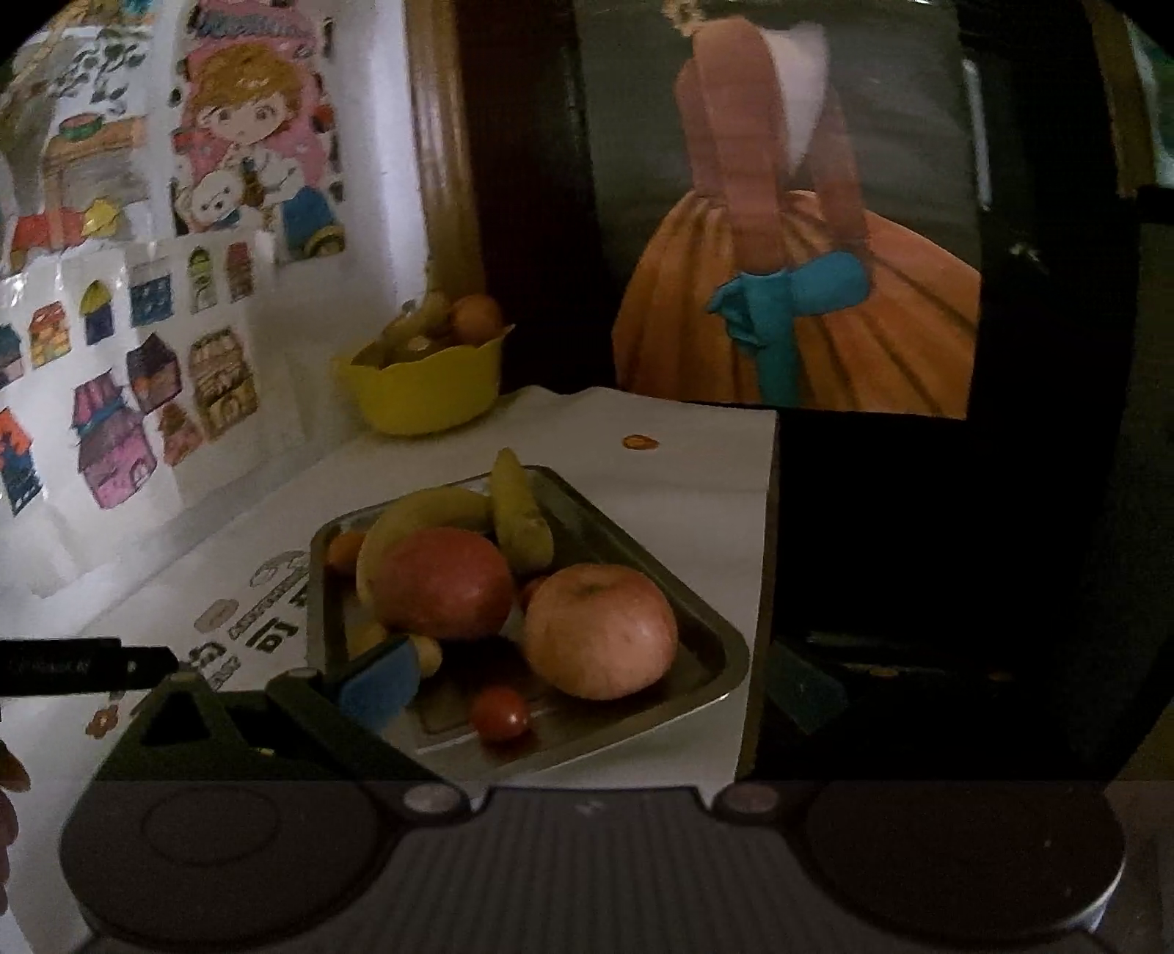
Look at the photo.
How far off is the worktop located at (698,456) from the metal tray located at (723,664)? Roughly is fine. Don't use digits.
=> twenty-eight centimetres
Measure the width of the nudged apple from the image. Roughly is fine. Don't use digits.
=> seven centimetres
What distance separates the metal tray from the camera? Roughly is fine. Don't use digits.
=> twenty-four centimetres
